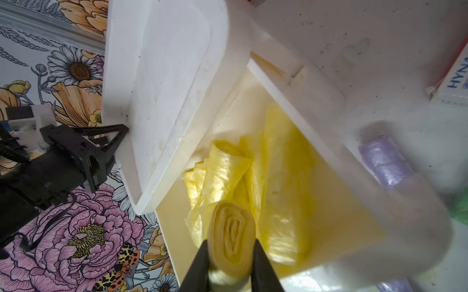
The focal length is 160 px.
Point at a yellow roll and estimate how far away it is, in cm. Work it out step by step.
Pixel: (231, 231)
Edge pixels: (207, 242), (254, 242)
Span in pixels = 254 - 207 = 47 px
True span ~ 2.4 cm
Distance from the camera = focal length * true span / span in pixels = 160 * 2.4 / 47 = 8.2 cm
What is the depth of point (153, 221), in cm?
67.7
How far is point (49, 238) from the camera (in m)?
0.484
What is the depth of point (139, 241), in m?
0.644
